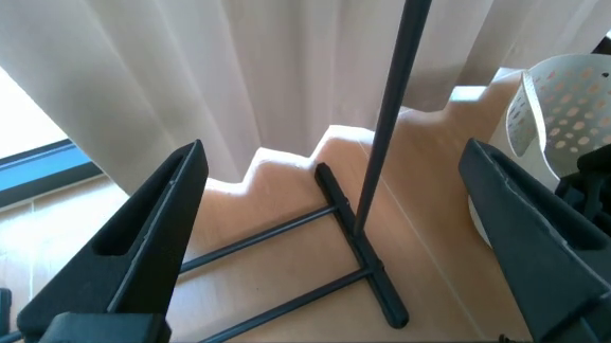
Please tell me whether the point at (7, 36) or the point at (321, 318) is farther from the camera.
Probably the point at (321, 318).
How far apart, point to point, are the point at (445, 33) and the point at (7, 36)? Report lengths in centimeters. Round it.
About 74 centimetres.
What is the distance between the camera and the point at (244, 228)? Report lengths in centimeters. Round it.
It's 80 centimetres away.
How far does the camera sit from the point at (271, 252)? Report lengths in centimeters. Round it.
It's 76 centimetres away.
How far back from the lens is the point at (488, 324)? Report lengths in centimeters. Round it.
The depth is 66 centimetres.
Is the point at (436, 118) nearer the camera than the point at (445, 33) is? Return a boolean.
False
